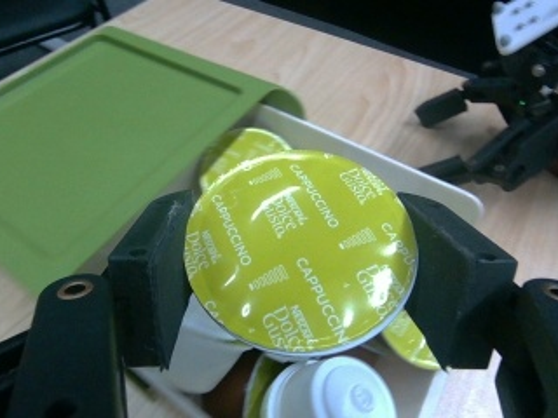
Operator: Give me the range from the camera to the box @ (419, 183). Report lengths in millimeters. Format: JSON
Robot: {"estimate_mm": 177}
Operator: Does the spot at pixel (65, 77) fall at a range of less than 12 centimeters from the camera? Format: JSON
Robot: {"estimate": false}
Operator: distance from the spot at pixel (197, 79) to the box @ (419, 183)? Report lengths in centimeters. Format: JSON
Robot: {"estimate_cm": 12.2}
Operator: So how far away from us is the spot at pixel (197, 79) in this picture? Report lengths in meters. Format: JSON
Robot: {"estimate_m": 0.197}
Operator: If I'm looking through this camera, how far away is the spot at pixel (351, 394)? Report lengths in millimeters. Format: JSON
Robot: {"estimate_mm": 145}
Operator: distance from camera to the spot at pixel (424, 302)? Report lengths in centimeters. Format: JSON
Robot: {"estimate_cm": 8.1}
